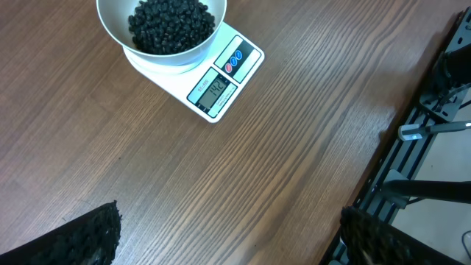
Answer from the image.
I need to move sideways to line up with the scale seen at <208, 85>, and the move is 4 cm to the left.
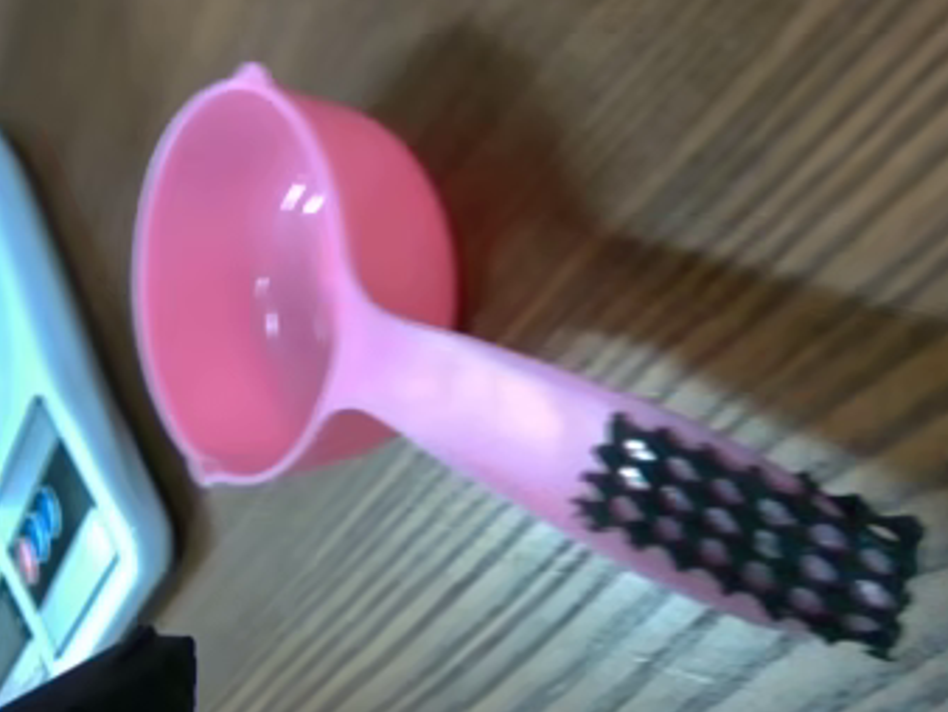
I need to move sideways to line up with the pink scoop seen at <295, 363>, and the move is 6 cm to the left.
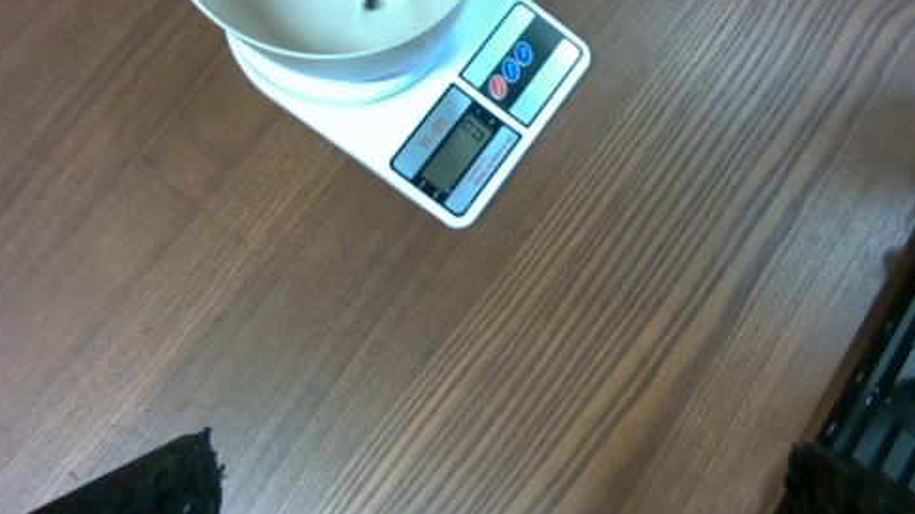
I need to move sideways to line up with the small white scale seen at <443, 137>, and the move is 5 cm to the left.
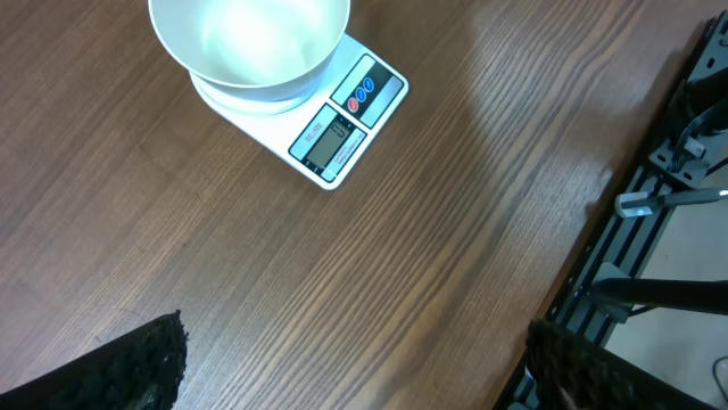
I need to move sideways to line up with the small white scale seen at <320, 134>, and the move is 5 cm to the left.
